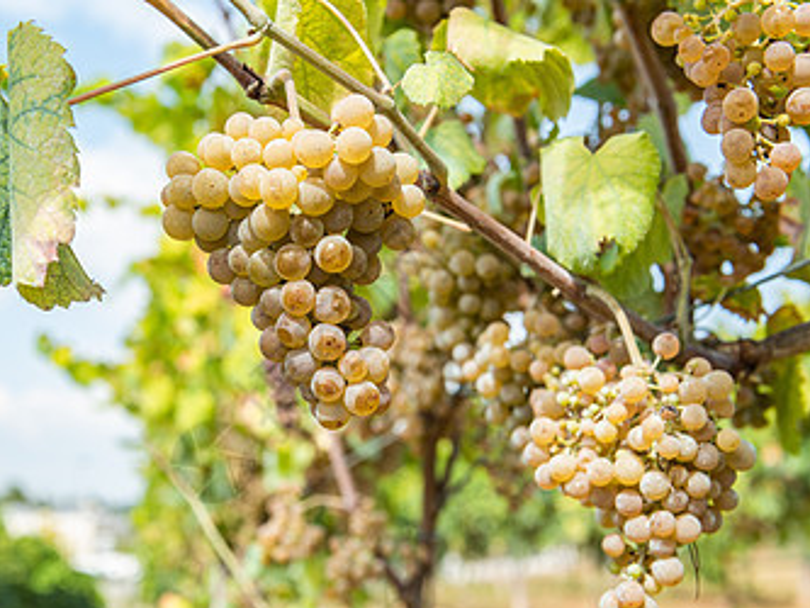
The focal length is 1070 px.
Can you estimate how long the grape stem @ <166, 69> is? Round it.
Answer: 8 cm
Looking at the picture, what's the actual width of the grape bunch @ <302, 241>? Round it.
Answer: 9 cm
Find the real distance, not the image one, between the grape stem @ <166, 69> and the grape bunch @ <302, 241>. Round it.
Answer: 8 cm
